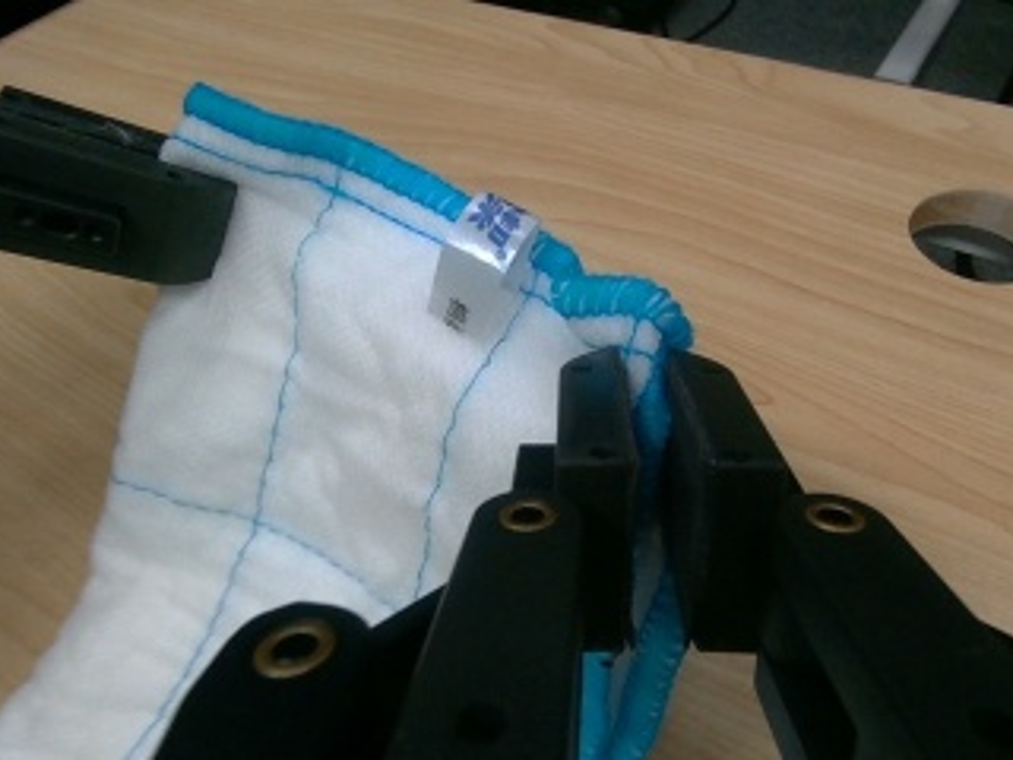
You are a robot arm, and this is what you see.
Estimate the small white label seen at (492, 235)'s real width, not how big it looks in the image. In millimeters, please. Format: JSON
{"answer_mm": 12}

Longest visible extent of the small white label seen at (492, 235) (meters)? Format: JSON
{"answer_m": 0.021}

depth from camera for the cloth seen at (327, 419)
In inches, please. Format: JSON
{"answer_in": 5.1}

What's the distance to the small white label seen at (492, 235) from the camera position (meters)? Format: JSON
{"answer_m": 0.099}

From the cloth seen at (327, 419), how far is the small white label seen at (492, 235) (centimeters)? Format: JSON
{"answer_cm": 5.4}

